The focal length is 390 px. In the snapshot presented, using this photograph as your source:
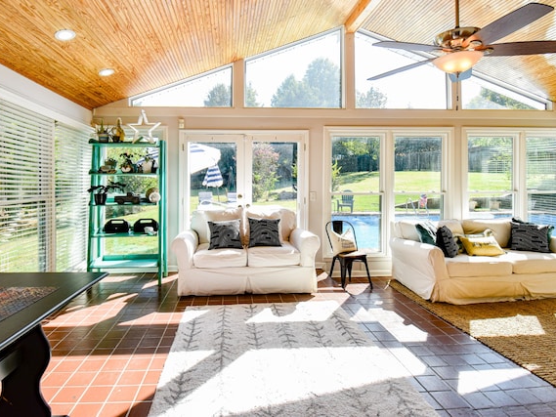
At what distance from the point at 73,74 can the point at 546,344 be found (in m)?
4.96

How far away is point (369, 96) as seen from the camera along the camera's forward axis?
551 cm

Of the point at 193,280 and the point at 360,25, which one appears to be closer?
the point at 193,280

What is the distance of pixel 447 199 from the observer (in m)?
5.55

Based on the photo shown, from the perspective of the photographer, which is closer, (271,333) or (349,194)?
(271,333)

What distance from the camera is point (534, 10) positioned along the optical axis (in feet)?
7.06

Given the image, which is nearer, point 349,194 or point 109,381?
point 109,381

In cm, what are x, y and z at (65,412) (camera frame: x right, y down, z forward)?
(-114, 110, 209)

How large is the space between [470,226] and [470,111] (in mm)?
1788

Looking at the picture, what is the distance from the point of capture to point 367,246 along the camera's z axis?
217 inches

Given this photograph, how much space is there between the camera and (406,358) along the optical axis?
2.69m

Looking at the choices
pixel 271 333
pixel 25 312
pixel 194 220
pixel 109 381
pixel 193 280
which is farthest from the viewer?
pixel 194 220

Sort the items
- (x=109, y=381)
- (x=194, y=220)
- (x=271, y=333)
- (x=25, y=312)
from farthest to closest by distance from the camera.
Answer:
(x=194, y=220)
(x=271, y=333)
(x=109, y=381)
(x=25, y=312)

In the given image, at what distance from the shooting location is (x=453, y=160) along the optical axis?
5500 millimetres

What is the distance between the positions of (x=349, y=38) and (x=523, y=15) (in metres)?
3.51

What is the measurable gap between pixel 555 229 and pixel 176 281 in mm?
5512

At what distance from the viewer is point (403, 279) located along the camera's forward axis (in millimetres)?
4717

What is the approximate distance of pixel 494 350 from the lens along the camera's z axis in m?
2.83

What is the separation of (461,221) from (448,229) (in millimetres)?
647

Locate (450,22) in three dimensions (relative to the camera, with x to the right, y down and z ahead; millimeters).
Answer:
(2076, -2226, 4581)

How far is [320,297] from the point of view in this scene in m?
4.25

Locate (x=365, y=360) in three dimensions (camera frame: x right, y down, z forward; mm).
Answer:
(612, 1059, 2667)

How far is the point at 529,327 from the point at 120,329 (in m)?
3.51
